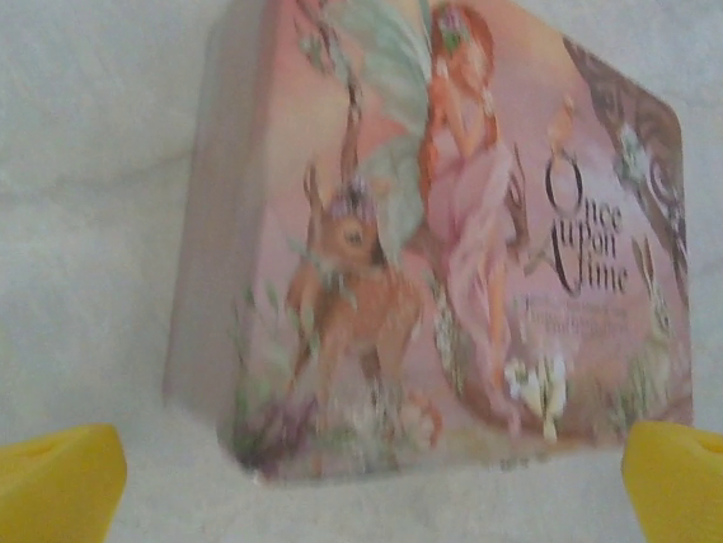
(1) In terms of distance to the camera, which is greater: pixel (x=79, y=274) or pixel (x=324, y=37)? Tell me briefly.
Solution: Pixel (x=79, y=274) lies farther out.
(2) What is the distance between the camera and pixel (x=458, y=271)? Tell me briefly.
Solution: It's about 16.9 cm away.
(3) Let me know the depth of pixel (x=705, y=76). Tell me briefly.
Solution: 51.4 cm.
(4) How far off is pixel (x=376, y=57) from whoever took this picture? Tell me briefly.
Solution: Estimated at 15.6 cm.
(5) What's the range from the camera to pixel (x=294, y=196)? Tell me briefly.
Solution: 13.5 cm.
